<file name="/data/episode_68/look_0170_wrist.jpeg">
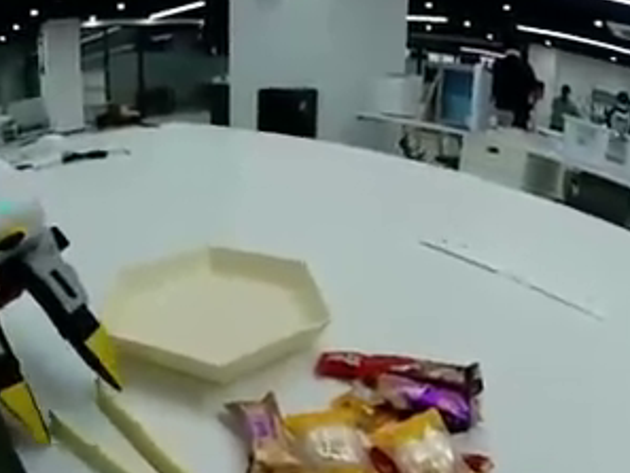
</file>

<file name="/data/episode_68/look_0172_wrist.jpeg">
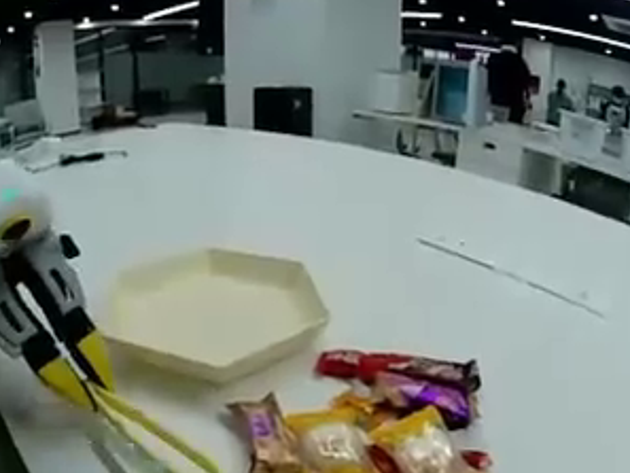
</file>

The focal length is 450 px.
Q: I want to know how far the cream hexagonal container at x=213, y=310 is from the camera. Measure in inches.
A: 17.1 inches
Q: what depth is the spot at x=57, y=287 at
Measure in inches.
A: 11.0 inches
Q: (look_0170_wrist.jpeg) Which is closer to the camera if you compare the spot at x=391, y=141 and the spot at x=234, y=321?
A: the spot at x=234, y=321
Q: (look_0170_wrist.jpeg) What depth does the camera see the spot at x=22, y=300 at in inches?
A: 17.1 inches
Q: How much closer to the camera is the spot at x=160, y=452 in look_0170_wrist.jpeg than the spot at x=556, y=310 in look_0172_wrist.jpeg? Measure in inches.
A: 9.5 inches
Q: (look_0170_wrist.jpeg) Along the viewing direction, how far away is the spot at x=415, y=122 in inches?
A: 106.6 inches
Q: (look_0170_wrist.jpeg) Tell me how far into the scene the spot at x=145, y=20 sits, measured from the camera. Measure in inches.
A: 221.9 inches
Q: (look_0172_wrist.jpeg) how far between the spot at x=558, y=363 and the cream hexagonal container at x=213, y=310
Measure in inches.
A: 13.9 inches
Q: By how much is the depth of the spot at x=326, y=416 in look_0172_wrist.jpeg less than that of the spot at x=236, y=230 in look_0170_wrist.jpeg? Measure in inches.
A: 14.9 inches
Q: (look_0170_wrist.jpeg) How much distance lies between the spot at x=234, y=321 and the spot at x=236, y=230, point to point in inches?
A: 10.7 inches
